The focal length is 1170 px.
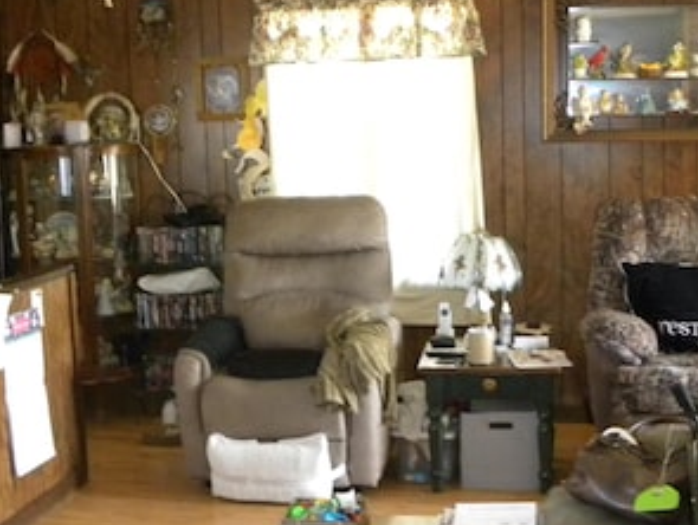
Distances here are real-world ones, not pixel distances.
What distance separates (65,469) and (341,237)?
152cm

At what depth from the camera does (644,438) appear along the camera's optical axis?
3.13 metres

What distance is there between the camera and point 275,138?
567 centimetres

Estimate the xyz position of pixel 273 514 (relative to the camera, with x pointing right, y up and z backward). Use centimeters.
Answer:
(-28, -94, -431)

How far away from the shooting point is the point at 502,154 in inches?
219

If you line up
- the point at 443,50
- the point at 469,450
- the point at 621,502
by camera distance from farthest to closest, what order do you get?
the point at 443,50
the point at 469,450
the point at 621,502

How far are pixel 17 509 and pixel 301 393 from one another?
3.68ft

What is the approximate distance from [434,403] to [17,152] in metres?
2.45

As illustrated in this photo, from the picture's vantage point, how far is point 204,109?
5822 millimetres

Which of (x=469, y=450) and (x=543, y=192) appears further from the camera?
(x=543, y=192)

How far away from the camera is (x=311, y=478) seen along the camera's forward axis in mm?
4328

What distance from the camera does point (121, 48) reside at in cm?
585

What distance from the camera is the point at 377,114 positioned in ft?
18.4

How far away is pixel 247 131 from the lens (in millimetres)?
5658

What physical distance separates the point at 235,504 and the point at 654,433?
1.83 m

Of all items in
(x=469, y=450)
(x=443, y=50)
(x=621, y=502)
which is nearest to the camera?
(x=621, y=502)

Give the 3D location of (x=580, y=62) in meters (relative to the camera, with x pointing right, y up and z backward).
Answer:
(1.04, 0.90, -5.42)

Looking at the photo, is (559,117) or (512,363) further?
(559,117)

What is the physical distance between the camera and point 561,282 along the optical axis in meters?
5.58

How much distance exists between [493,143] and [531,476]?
1708 mm

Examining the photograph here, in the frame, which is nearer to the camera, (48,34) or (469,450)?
(469,450)

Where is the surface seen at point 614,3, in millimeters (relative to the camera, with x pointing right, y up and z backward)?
(1171, 1149, -5367)

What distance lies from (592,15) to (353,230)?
1490 mm
